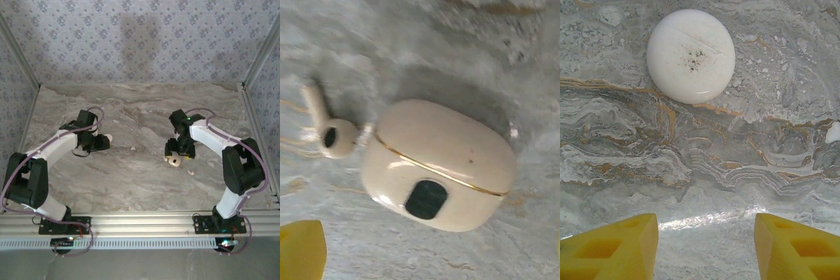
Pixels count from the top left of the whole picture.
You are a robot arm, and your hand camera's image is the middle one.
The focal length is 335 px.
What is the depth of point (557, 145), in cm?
12.8
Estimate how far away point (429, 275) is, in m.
0.169
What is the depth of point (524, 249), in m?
0.154
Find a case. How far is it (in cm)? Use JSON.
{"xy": [439, 163], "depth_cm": 10.9}
